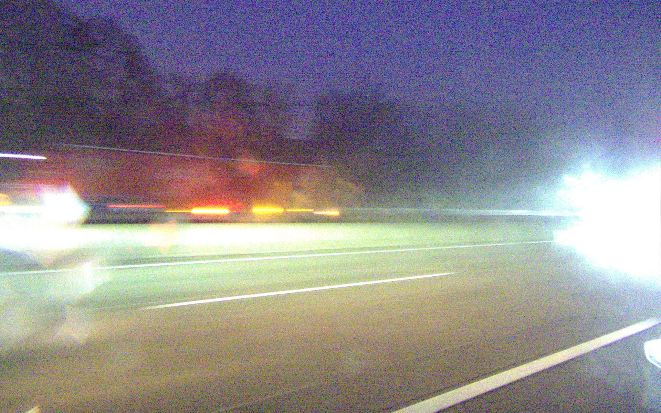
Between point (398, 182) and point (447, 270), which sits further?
point (398, 182)

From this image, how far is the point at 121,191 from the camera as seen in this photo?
64.0ft

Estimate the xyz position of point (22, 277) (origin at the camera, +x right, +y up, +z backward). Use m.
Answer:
(-7.42, -1.58, -8.11)

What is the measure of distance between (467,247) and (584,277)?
17.6 ft

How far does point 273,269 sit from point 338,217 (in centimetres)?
727

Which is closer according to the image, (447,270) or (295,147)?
(447,270)

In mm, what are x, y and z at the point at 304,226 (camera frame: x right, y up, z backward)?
(-1013, -614, -12141)

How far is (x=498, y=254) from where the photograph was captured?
36.3ft

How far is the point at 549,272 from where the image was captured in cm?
822

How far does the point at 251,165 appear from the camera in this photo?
76.6 feet

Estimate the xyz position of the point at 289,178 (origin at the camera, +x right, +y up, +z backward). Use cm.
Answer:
(-317, 212, -2487)

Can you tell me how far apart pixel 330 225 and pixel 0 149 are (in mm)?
35368

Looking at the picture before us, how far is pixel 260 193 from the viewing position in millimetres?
23713

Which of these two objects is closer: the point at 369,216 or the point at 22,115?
the point at 369,216

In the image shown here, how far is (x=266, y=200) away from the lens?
78.6 ft

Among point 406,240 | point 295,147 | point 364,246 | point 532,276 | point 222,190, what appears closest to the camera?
point 532,276

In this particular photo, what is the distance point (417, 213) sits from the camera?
16.7 metres

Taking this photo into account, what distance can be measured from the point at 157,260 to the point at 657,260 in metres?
14.8

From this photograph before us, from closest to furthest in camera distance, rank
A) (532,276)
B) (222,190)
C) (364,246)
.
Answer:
(532,276)
(364,246)
(222,190)

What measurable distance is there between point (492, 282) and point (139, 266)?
7.67 m

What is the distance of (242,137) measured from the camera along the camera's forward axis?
5406 cm

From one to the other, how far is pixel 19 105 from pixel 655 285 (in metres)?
57.0

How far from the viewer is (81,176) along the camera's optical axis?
18593 mm
